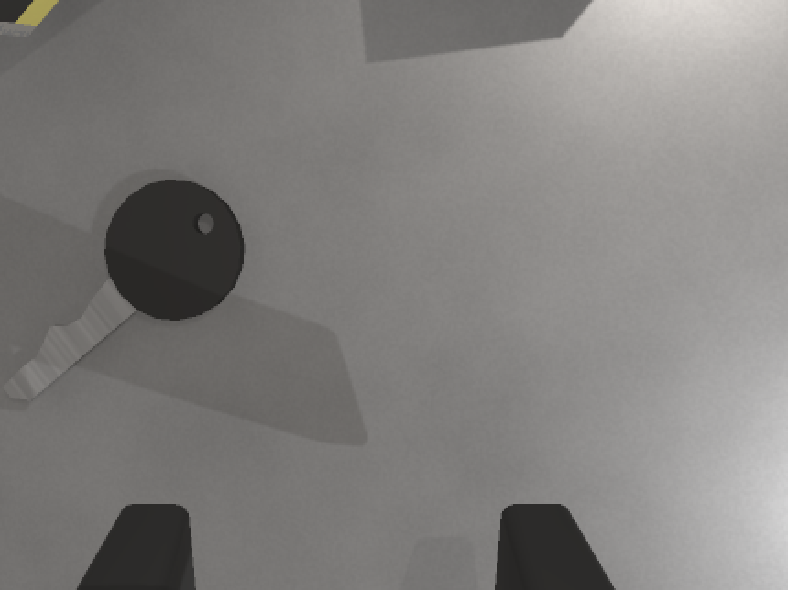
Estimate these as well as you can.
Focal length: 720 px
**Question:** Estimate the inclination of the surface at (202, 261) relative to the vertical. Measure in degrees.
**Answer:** 90

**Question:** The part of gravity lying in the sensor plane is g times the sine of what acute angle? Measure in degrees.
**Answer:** 6

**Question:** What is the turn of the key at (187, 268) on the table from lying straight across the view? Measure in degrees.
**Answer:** 55

